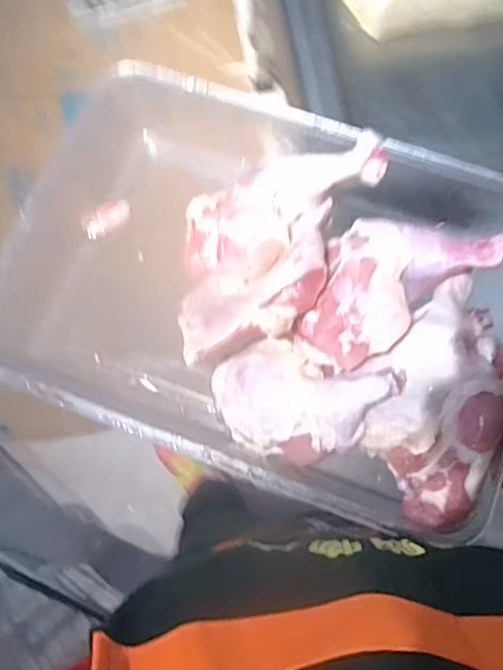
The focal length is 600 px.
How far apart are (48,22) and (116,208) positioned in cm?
157.5

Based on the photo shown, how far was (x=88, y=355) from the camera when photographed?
1.694ft

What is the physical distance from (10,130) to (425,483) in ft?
5.77

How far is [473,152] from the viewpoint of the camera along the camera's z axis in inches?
34.39

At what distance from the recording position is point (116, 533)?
1.42 meters

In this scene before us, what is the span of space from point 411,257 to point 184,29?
1633mm

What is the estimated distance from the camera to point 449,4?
35.29 inches

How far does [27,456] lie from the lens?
1.49m

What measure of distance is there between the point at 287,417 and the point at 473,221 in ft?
0.80

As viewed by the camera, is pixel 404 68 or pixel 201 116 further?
pixel 404 68

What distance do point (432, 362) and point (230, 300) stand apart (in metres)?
0.17

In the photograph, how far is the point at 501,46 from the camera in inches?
38.17

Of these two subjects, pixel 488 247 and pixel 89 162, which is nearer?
pixel 488 247

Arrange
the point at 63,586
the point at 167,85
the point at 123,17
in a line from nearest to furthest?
the point at 167,85 → the point at 63,586 → the point at 123,17

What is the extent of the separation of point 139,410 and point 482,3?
837 mm

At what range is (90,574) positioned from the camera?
1417 mm

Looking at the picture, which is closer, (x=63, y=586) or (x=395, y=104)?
(x=395, y=104)

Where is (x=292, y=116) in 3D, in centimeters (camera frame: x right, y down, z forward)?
(3.6, -19.2, 51.3)

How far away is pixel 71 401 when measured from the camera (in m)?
0.44

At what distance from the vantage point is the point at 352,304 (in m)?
0.46

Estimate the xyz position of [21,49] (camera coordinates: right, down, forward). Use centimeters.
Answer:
(-68.5, -85.1, 175.9)

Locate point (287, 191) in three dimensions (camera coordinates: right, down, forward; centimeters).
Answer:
(3.1, -12.4, 50.6)

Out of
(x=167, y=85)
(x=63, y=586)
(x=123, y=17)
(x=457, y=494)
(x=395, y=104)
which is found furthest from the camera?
(x=123, y=17)
